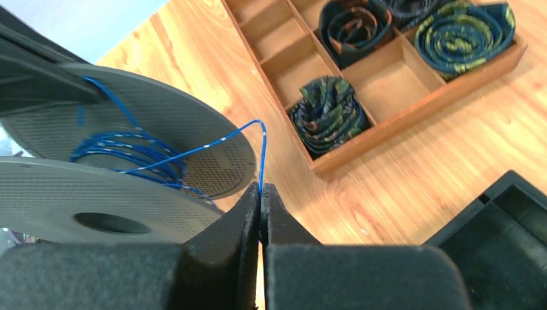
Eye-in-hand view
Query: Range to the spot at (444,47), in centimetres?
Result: roughly 36.0 cm
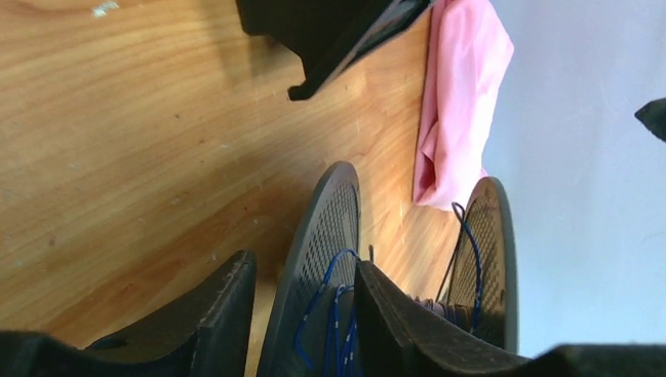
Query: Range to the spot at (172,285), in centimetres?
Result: roughly 16.2 cm
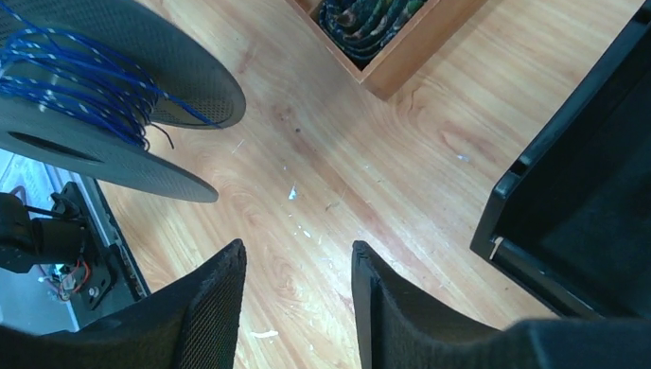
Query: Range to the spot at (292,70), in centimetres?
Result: roughly 41.4 cm
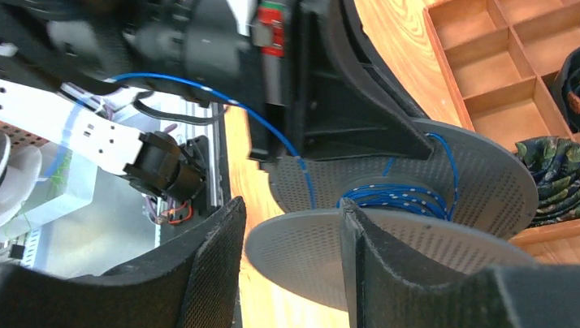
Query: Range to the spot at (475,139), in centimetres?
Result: roughly 19.3 cm
